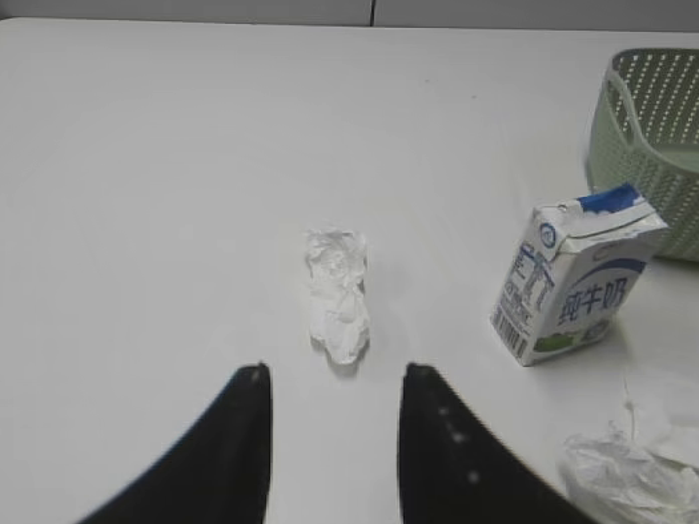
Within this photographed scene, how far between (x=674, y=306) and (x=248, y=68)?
1.259ft

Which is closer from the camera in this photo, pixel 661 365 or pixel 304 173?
pixel 661 365

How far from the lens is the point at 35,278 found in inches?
15.84

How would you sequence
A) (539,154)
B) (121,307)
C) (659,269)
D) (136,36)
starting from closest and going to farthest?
(121,307)
(659,269)
(539,154)
(136,36)

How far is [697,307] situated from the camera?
0.430 m

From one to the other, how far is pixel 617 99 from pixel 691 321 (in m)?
0.151

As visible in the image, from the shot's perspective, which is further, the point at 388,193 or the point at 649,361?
the point at 388,193

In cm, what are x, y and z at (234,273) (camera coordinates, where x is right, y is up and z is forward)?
(-7.3, -0.7, 41.6)

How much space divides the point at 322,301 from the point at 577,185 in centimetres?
22.9

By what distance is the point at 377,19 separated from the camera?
643mm

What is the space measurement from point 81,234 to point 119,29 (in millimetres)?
271

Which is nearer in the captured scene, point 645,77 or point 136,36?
point 645,77

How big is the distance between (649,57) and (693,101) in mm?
57

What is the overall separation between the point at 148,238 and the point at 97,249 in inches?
1.28

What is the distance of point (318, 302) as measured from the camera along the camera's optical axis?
1.289 feet

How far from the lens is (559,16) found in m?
0.662

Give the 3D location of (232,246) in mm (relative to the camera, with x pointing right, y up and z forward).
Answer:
(-78, 10, 430)

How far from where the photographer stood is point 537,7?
651 mm

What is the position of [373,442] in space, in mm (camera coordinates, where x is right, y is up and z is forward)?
(12, -95, 349)

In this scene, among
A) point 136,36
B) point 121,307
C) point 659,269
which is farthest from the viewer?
point 136,36

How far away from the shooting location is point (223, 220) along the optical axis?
44.5 centimetres

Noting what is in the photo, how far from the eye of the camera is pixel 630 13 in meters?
0.667

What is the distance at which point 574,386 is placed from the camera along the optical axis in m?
0.381
